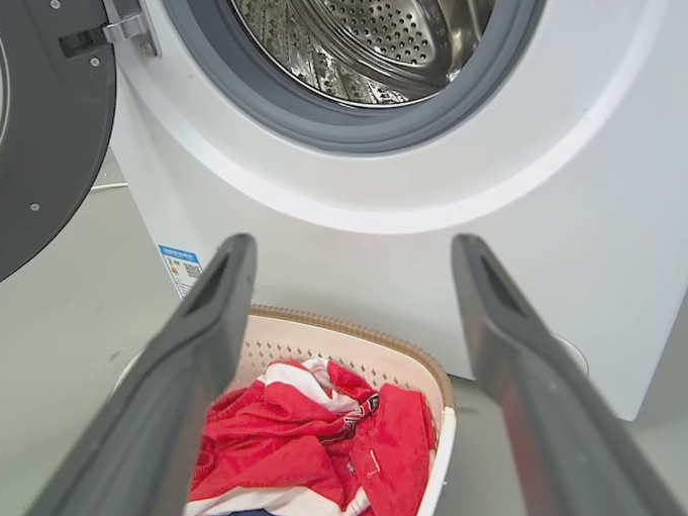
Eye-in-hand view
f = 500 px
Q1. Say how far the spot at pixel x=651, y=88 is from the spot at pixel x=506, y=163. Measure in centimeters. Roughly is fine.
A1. 12 cm or so.

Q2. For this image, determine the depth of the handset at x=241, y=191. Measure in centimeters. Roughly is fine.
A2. I can't spot any handset.

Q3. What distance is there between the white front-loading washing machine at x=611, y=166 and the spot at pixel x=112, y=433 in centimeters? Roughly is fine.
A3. roughly 38 cm

